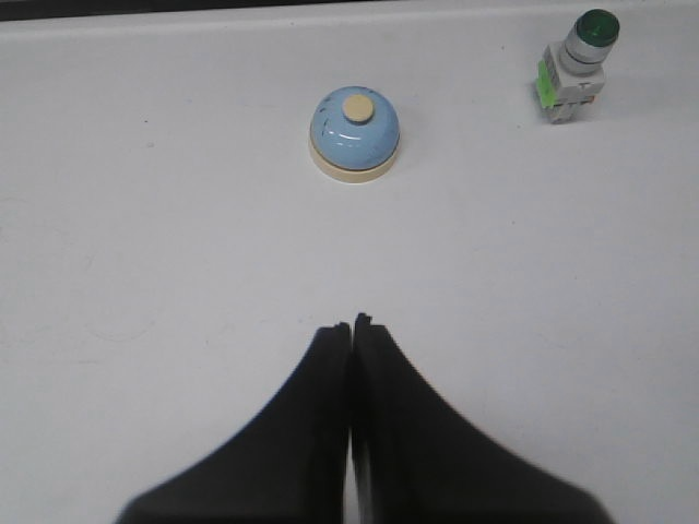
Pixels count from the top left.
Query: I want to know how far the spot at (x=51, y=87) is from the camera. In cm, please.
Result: 38.1
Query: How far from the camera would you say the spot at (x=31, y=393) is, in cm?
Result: 30.5
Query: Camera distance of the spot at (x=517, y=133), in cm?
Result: 38.6
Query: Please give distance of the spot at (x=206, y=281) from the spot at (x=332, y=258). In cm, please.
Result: 8.0
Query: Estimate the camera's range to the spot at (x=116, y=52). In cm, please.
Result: 39.5
